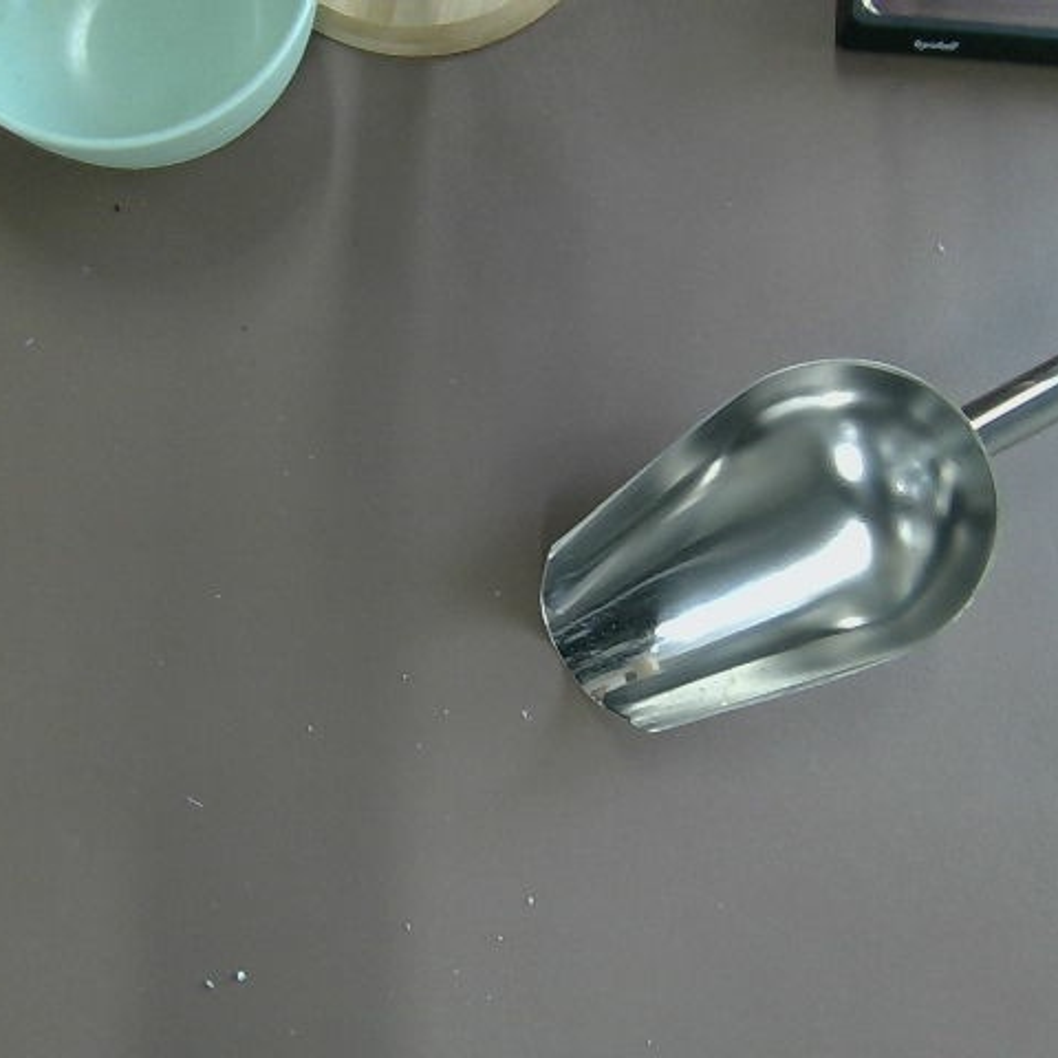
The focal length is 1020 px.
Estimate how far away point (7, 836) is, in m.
0.355
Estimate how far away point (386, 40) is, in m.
0.373
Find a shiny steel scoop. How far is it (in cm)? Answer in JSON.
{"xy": [776, 541], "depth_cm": 33.3}
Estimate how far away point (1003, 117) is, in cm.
37.3
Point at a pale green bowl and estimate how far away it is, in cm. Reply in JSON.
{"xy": [117, 67], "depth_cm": 37.3}
